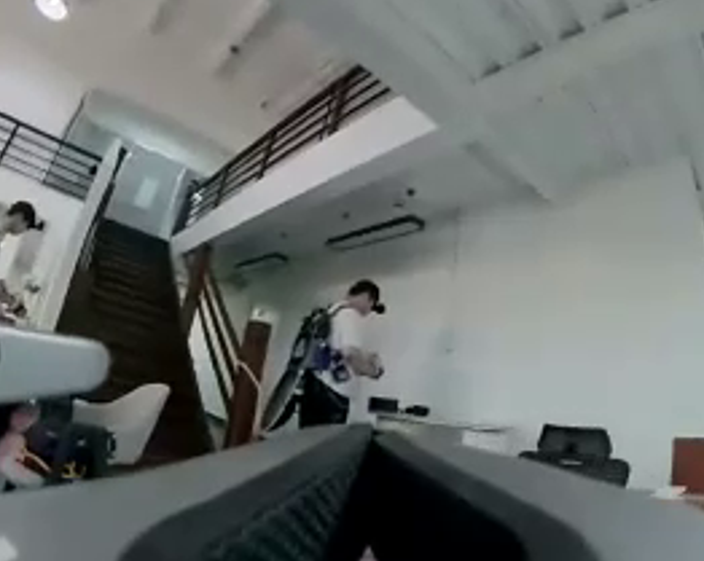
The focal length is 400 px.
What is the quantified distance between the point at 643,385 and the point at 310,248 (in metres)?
3.963

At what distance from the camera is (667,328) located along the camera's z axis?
205.9 centimetres

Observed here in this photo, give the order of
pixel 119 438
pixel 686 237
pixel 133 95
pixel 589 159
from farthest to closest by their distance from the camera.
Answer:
pixel 133 95, pixel 589 159, pixel 686 237, pixel 119 438

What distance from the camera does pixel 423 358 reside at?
343.8 centimetres

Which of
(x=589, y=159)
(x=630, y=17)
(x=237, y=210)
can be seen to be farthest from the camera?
(x=237, y=210)

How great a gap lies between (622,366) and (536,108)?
1707 millimetres

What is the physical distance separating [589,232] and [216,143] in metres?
6.405

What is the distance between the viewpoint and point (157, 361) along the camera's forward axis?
3858mm

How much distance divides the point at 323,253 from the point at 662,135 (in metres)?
3.787

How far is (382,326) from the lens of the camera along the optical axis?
390.6cm

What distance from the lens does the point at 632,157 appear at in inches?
93.81

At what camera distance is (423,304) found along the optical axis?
3605 mm

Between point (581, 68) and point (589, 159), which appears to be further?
point (589, 159)

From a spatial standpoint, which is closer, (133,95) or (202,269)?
(202,269)

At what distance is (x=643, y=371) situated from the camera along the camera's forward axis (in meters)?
2.110

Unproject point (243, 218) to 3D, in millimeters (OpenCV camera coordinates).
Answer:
(-1146, -634, 4143)

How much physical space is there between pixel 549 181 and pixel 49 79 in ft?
24.485

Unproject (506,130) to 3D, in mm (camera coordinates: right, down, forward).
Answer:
(940, -908, 2237)

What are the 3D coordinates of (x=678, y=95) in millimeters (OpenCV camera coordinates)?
(1887, -1032, 1756)

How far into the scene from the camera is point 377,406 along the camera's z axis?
9.958 feet

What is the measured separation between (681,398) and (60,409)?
9.937ft

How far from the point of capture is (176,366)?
3.942 meters

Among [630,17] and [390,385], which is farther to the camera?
[390,385]
